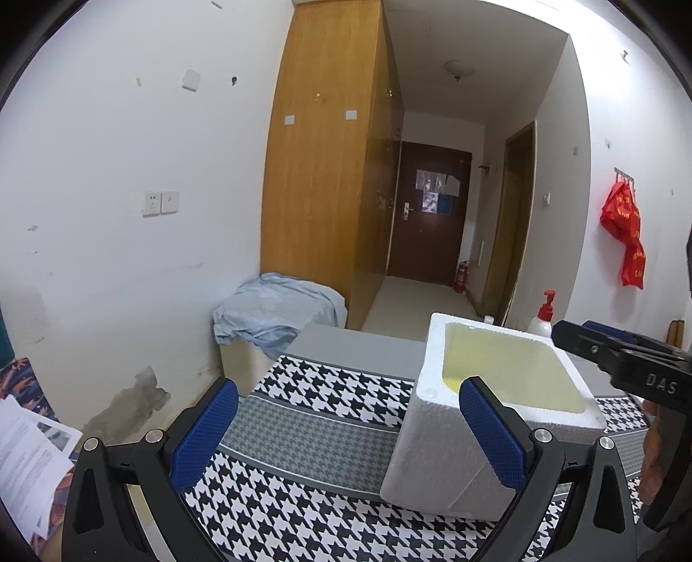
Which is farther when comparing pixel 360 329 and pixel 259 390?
pixel 360 329

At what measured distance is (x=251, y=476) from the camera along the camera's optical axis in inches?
9.43

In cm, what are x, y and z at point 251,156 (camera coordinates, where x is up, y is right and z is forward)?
(78.5, -52.4, 122.4)

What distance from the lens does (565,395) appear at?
18.5 centimetres

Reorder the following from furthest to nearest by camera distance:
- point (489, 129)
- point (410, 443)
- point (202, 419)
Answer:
point (489, 129) > point (410, 443) > point (202, 419)

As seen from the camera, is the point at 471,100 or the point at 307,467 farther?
the point at 471,100

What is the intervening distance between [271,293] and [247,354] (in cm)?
37.0

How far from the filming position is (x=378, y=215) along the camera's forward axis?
2.14 metres

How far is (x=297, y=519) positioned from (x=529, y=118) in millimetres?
2788

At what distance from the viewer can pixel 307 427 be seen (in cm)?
32.8

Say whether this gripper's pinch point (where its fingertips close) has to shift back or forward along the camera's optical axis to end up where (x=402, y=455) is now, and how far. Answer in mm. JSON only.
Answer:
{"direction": "forward", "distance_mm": 59}

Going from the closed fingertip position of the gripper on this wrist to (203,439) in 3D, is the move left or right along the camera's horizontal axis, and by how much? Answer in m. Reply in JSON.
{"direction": "left", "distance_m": 0.051}

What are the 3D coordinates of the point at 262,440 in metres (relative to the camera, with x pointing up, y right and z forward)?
(-0.178, -0.109, 0.294)

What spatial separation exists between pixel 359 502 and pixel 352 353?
1.043 feet

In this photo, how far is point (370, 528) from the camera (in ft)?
0.64

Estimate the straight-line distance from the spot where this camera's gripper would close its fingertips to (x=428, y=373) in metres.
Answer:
0.09

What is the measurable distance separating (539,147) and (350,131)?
1.56 metres

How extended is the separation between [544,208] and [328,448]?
6.703ft

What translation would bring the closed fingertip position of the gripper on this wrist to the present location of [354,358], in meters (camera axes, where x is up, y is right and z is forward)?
(-0.077, 0.013, 0.375)

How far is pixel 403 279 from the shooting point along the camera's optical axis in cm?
394.6

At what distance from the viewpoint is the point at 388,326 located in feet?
7.87

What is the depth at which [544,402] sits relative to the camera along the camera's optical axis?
22.6 cm

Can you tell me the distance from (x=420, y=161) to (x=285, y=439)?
3.93 meters

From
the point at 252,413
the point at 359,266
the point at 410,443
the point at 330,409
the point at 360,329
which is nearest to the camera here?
the point at 410,443

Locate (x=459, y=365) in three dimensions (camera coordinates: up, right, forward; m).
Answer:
(-0.082, 0.141, 0.310)

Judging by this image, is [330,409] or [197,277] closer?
[330,409]

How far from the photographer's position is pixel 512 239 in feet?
7.85
